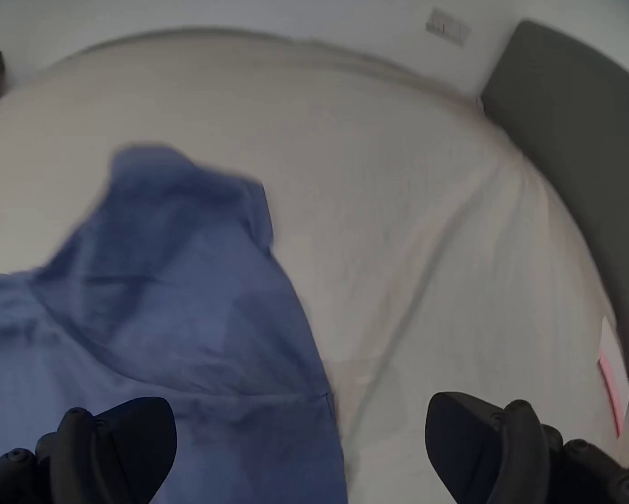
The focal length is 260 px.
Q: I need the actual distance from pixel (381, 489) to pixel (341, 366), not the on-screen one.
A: about 87 millimeters
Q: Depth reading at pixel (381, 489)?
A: about 108 millimeters
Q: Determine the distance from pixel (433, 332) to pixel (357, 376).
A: about 74 millimeters
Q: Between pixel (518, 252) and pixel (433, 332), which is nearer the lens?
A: pixel (433, 332)
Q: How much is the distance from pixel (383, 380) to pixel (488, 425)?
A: about 91 millimeters
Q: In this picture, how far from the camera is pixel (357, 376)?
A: about 148 millimeters
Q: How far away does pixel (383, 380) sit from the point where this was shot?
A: about 150 millimeters
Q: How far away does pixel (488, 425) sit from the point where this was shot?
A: about 64 millimeters
